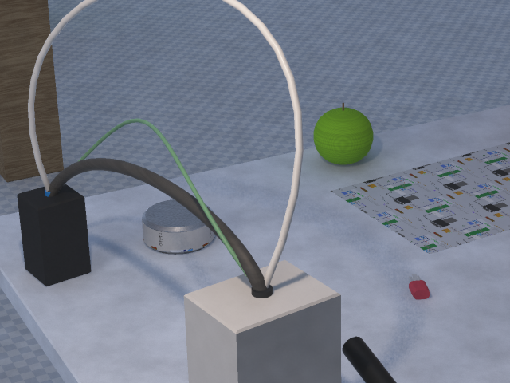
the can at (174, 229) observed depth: 5.0 ft
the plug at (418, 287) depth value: 4.7 ft
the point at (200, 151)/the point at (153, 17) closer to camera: the point at (200, 151)
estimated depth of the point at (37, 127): 10.8 ft
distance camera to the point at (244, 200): 5.5 ft
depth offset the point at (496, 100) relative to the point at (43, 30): 1.7 ft
